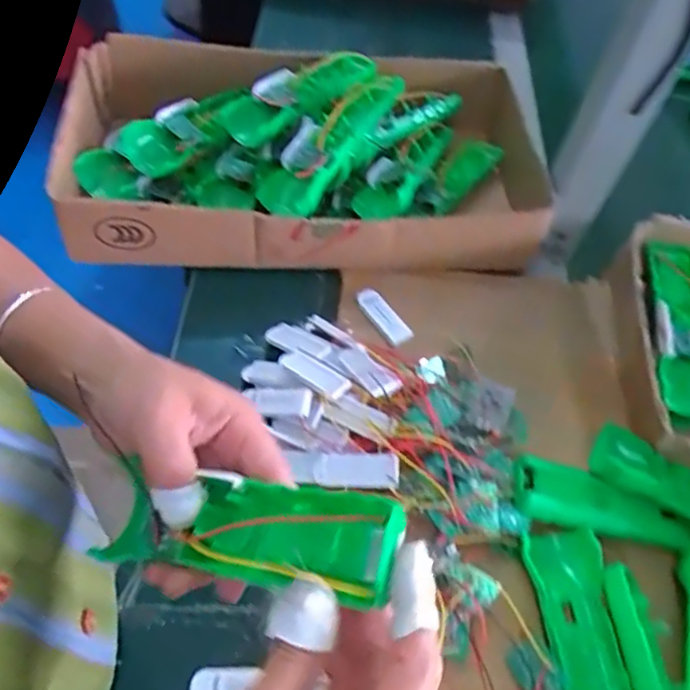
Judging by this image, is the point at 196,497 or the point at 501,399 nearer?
the point at 196,497

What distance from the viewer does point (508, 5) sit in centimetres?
84.2

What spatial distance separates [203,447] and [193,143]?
1.129ft

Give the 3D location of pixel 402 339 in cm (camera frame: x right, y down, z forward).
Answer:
(4.7, -0.5, 53.1)

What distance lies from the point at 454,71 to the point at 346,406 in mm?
399

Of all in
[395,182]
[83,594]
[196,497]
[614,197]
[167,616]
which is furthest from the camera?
[614,197]

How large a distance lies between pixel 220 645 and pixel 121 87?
524 millimetres

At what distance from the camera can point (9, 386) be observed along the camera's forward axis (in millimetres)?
306

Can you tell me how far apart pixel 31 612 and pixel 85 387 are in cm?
10.7

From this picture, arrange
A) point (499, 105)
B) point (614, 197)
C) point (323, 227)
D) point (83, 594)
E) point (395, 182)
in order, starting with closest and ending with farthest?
point (83, 594) → point (323, 227) → point (395, 182) → point (499, 105) → point (614, 197)

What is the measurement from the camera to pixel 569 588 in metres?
0.424

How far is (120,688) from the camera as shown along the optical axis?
0.379m

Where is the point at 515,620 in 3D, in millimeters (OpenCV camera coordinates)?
(106, 170, 396)

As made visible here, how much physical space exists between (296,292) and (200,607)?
27.9 cm

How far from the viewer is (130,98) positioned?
641 millimetres

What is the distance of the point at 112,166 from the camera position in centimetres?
56.7

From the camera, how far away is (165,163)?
1.785ft

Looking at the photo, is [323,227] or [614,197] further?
[614,197]

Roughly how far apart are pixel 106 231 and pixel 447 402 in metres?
0.302

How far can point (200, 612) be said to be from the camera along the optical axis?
1.334 ft

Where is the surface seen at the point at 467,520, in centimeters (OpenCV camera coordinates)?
(8.2, 11.8, 43.0)

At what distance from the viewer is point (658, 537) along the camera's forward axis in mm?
444

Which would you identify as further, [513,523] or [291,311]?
[291,311]
